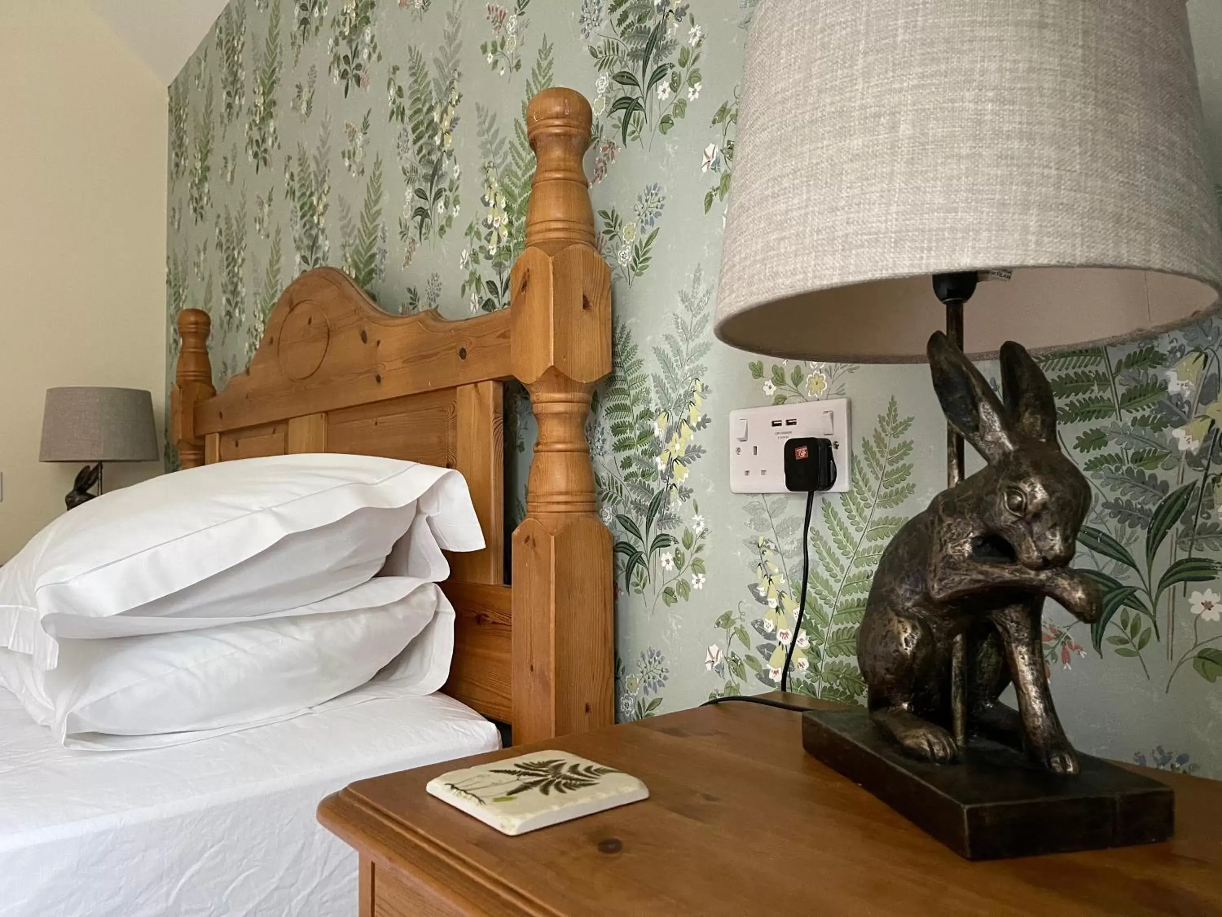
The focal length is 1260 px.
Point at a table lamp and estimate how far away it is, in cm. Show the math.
Pixel: (97, 432)
Endpoints: (39, 451), (152, 415)
Apparent size = √((152 - 39)² + (451 - 415)²) = 119 px
Physical size ≈ 28.0 cm
Depth = focal length · physical size / apparent size = 1260 · 28.0 / 119 = 296.5 cm
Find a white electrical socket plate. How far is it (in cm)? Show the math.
Pixel: (771, 438)
Endpoints: (730, 460), (848, 423)
Apparent size = √((848 - 730)² + (460 - 423)²) = 124 px
Physical size ≈ 13.5 cm
Depth = focal length · physical size / apparent size = 1260 · 13.5 / 124 = 137.2 cm
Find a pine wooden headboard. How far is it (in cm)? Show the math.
Pixel: (460, 427)
Endpoints: (337, 270), (577, 730)
Apparent size = √((577 - 337)² + (730 - 270)²) = 519 px
Physical size ≈ 66.8 cm
Depth = focal length · physical size / apparent size = 1260 · 66.8 / 519 = 162.2 cm
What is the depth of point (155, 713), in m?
1.410
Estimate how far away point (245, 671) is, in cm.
146.4
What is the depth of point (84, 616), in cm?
136.1
